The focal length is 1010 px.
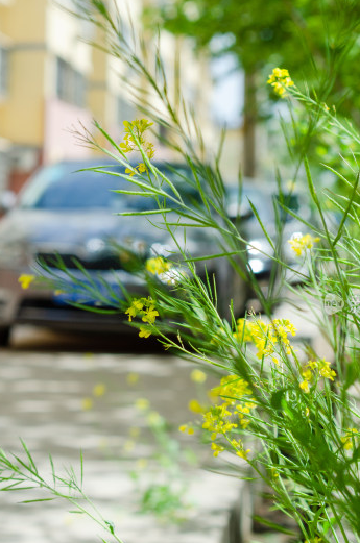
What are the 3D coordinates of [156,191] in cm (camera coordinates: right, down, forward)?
(-3, -9, 117)

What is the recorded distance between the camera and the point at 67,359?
8.07 meters

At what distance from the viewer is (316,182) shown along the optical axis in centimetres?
151

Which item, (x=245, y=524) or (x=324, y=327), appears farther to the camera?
(x=245, y=524)

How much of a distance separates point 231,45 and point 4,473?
10.5m

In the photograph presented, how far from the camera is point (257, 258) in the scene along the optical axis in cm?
151

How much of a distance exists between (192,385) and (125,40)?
5.64 meters

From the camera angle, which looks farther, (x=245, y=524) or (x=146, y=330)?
(x=245, y=524)

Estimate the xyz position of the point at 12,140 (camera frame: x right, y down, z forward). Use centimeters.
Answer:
(-508, -398, 3079)

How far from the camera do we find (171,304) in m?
1.21

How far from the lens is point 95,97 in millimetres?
37023

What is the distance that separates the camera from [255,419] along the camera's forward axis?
1269 mm

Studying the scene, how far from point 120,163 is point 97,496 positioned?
2.77 meters

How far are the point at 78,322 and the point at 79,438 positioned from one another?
2.88m

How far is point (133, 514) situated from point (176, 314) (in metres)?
2.45

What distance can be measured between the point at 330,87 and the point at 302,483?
49 centimetres

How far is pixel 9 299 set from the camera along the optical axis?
26.0 ft

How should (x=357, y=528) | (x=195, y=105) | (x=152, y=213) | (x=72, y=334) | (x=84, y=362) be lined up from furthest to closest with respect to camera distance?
(x=72, y=334) > (x=84, y=362) > (x=195, y=105) > (x=152, y=213) > (x=357, y=528)

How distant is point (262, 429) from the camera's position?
1305mm

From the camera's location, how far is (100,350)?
8759 mm

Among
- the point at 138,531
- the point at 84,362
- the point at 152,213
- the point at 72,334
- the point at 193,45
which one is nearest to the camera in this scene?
the point at 152,213

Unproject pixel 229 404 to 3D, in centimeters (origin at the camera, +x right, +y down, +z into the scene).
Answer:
(7, 18, 135)

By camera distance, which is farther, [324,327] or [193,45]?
[193,45]
